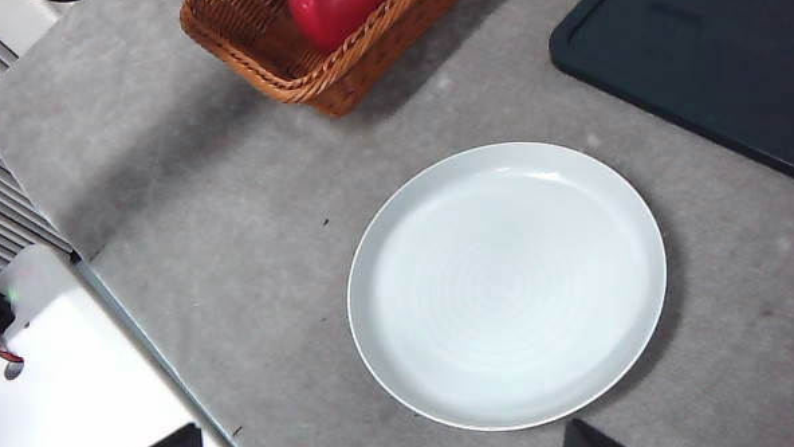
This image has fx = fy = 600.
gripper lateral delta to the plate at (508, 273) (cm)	7.6 right
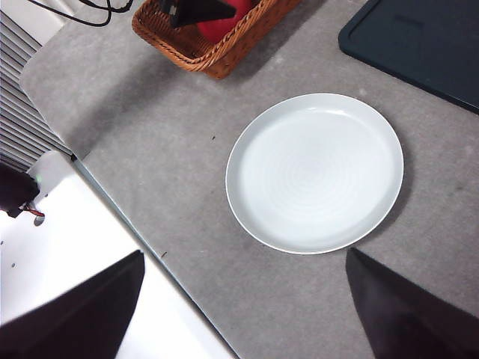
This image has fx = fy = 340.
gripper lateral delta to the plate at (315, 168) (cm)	7.6 right
